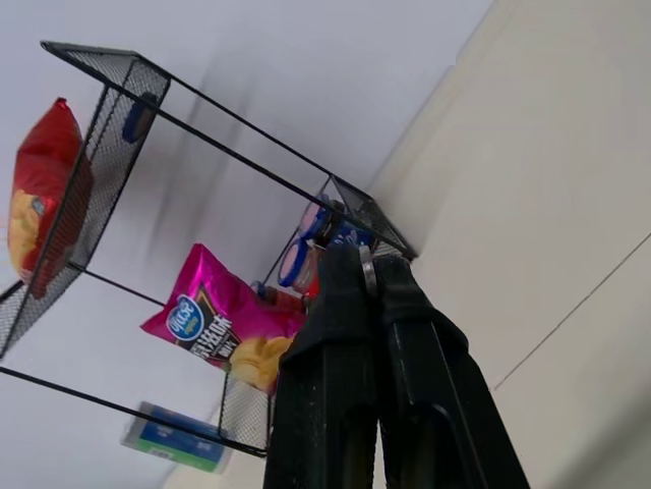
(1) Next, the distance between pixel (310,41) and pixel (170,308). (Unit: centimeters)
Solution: 37.5 centimetres
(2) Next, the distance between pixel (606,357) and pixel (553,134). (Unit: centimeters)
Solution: 17.9 centimetres
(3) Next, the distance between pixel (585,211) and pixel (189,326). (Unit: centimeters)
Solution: 38.3 centimetres
